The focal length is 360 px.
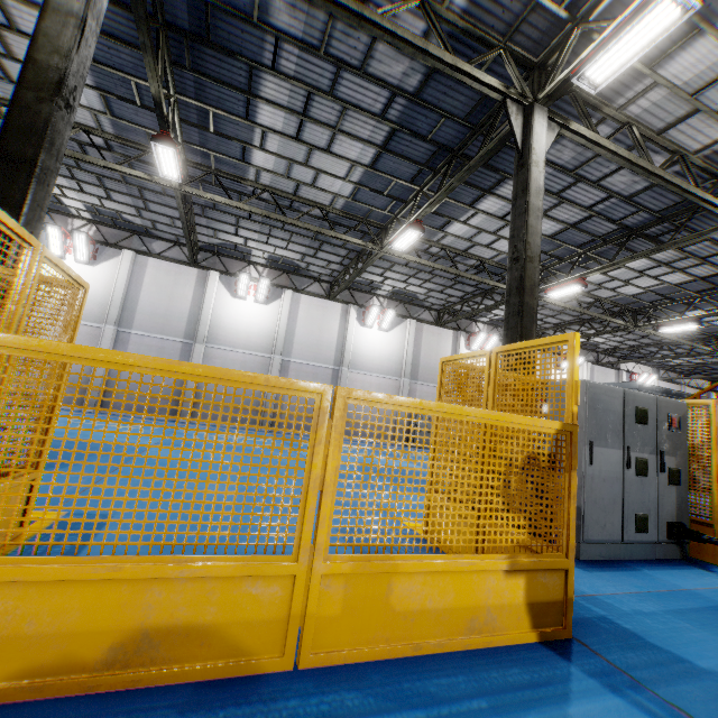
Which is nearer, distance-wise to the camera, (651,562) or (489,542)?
(489,542)

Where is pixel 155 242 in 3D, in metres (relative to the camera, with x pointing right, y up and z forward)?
(-10.51, 5.99, 18.53)

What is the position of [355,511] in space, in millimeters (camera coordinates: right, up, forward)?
(-57, -2213, 5227)

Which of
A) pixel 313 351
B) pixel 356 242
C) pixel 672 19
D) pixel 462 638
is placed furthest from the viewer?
pixel 313 351

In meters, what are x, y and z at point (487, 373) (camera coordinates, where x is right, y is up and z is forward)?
(1.37, -0.15, 3.84)

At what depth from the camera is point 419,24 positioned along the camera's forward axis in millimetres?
7172

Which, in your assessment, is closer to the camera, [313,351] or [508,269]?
[508,269]

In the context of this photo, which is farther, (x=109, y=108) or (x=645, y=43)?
(x=109, y=108)

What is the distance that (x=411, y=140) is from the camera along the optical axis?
33.3 ft

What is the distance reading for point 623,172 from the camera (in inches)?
404

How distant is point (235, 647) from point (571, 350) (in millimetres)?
3033

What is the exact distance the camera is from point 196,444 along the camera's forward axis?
10.1 m

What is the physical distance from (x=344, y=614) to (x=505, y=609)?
1148 millimetres

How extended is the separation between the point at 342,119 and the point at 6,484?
34.3 feet

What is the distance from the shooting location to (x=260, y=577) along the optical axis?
6.20 feet

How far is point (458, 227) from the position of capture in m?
14.1

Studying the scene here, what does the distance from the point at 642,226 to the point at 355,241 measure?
10.2m

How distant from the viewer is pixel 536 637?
7.99 feet

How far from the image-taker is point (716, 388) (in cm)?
3469

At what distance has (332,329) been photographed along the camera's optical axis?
21.4 metres

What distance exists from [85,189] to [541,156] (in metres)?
17.2

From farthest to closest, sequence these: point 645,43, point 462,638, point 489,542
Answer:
1. point 645,43
2. point 489,542
3. point 462,638

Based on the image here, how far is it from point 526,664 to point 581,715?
37 centimetres
